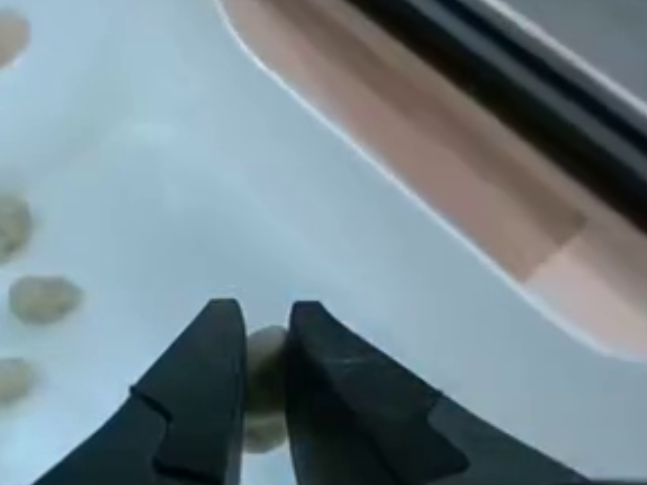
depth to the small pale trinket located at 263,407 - 10.9cm
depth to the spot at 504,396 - 18.2cm
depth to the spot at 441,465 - 6.5cm
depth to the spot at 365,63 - 25.6cm
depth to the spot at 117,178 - 22.2cm
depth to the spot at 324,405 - 8.4cm
